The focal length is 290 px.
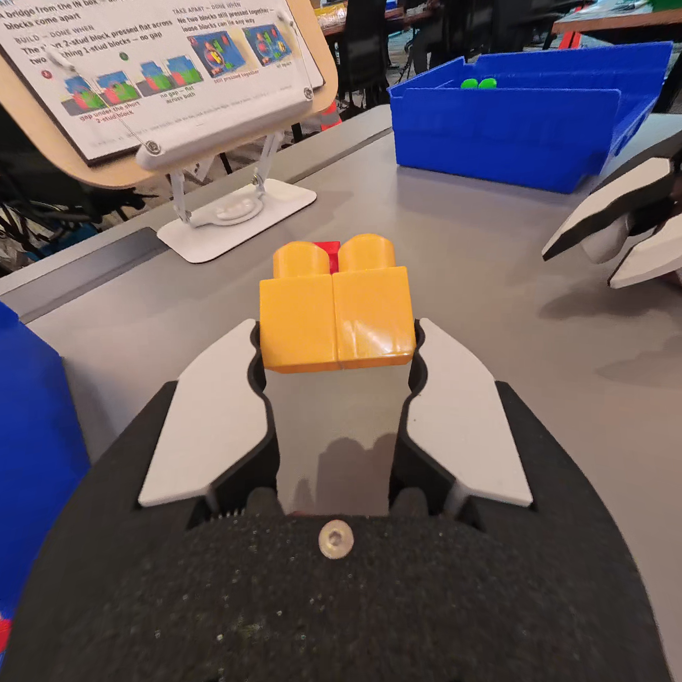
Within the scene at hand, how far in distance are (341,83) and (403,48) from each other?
3.777 meters

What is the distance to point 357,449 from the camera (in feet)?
0.634

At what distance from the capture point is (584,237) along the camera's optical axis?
8.37 inches

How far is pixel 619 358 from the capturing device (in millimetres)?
207

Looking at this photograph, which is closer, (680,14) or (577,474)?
(577,474)

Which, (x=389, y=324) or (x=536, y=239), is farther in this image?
(x=536, y=239)

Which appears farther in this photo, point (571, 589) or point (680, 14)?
point (680, 14)

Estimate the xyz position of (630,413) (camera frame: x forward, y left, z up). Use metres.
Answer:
(0.182, -0.185, -0.046)

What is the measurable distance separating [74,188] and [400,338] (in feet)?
5.534

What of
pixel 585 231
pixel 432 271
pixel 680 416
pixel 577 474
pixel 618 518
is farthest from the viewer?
pixel 432 271

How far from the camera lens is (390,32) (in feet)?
8.606

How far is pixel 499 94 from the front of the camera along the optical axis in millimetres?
329

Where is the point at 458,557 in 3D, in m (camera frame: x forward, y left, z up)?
(0.047, -0.019, -0.035)

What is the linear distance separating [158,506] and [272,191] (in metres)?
0.525

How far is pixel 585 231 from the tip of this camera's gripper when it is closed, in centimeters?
20.6

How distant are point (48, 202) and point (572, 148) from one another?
77.73 inches

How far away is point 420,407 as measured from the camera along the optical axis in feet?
0.261

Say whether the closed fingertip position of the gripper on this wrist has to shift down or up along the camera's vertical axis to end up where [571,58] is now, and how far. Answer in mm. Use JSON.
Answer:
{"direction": "up", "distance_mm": 395}

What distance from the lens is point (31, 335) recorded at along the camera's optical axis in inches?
10.35

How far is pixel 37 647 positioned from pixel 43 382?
266mm

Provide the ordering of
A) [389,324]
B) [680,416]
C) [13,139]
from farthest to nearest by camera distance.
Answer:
[13,139] → [680,416] → [389,324]

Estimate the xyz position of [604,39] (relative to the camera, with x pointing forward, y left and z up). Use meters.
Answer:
(1.202, -1.105, 1.265)

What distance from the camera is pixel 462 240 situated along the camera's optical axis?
327 millimetres

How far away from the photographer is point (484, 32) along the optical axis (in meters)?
2.646

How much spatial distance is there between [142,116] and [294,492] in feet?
1.171

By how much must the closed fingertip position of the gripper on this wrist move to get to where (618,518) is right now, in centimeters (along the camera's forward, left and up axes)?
(0.7, -14.7, -10.3)

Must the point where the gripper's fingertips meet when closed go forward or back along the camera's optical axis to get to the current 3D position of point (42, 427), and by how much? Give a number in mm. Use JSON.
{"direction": "forward", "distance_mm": 40}
